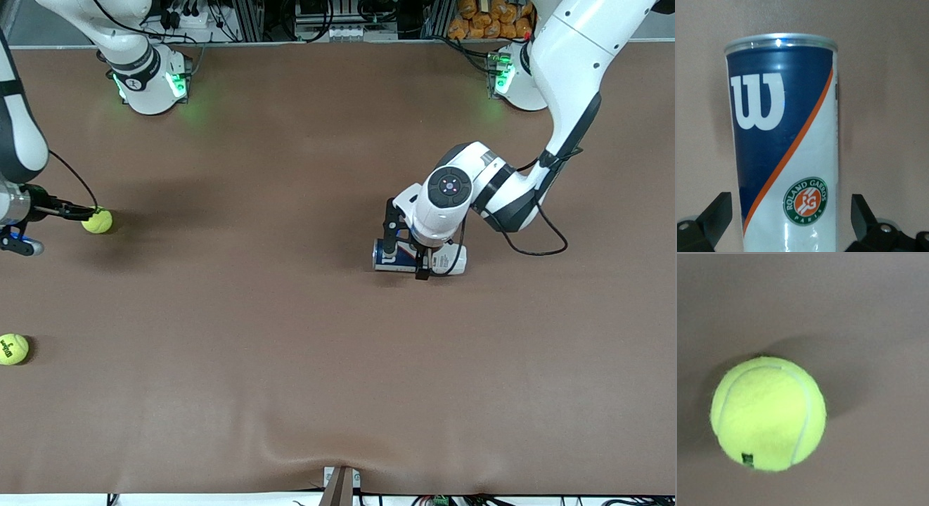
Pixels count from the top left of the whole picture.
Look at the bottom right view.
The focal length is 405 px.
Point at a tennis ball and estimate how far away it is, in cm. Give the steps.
Position in the image: (768, 413)
Edges: (742, 362), (793, 464)
Apparent size = √((793 − 742)² + (464 − 362)²) = 114 px
Actual size ≈ 6.5 cm
Depth = focal length × actual size / apparent size = 405 × 6.5 / 114 = 23.1 cm
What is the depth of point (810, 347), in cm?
25.6
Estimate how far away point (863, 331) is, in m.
0.25
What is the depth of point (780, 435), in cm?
21.6
